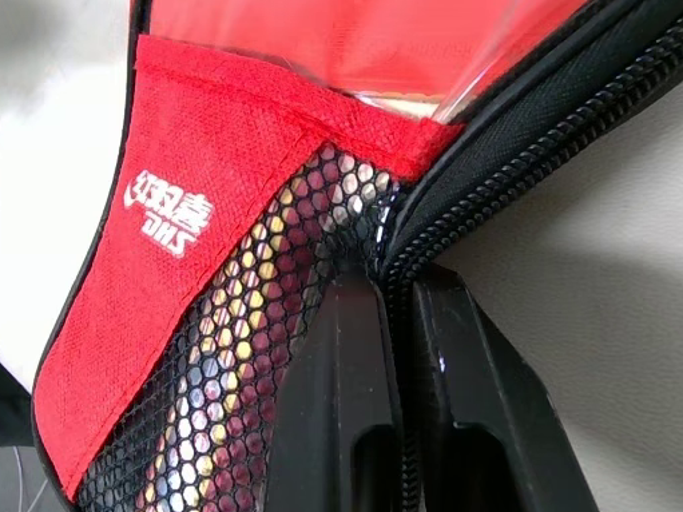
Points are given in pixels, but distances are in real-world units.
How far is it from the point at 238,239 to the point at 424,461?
0.185 feet

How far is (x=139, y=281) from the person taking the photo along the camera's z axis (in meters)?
0.131

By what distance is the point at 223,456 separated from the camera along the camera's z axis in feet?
0.335

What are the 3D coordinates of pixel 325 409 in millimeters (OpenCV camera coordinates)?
(-2, 18, 63)

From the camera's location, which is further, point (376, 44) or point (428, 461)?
point (376, 44)

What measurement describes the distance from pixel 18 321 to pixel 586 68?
24.1cm

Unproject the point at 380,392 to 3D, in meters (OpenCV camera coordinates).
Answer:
(0.005, 0.016, 0.064)

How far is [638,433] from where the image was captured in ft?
0.289

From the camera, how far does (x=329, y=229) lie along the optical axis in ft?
0.310

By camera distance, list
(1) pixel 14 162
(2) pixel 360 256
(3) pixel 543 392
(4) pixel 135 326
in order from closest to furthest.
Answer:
(3) pixel 543 392 < (2) pixel 360 256 < (4) pixel 135 326 < (1) pixel 14 162

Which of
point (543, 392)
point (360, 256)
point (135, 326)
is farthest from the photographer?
point (135, 326)

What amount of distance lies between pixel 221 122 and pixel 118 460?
83 millimetres

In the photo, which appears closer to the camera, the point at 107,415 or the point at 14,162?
the point at 107,415

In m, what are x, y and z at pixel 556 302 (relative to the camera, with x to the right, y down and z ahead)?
(0.039, 0.008, 0.095)

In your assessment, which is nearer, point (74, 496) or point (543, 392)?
point (543, 392)

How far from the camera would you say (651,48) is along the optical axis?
0.067 m

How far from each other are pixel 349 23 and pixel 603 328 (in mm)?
77

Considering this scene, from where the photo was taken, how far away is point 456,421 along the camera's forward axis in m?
0.062

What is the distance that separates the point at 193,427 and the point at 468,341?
64mm

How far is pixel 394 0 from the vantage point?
10.2 cm

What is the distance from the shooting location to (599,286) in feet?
0.301

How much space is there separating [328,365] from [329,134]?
4.6 cm

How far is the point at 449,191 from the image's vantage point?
77 mm
